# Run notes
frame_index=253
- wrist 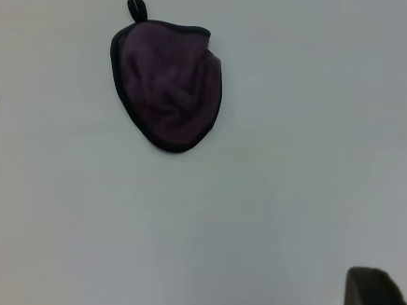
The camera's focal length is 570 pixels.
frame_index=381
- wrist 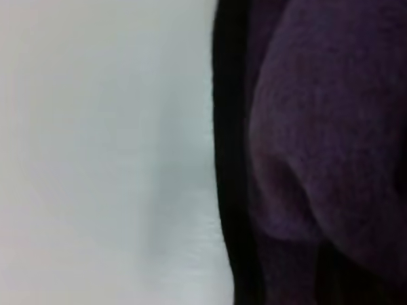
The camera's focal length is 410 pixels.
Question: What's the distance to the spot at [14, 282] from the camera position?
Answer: It's roughly 15.6 cm from the lens.

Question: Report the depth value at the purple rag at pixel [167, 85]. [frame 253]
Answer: Close to 57.6 cm.

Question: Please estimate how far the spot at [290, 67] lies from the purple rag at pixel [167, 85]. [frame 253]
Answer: About 14.2 cm.

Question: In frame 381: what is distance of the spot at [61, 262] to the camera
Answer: 15.1 cm or so.

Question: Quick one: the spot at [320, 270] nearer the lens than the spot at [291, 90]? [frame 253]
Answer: yes

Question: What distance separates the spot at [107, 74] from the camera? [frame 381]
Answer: The depth is 12.8 cm.

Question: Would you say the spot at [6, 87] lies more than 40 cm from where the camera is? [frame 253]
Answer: yes

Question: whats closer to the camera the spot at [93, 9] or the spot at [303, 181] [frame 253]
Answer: The spot at [303, 181] is nearer the lens.

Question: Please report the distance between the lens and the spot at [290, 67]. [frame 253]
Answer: 62.2 cm or so.

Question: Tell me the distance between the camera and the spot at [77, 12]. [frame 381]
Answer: Looks like 12.3 cm.

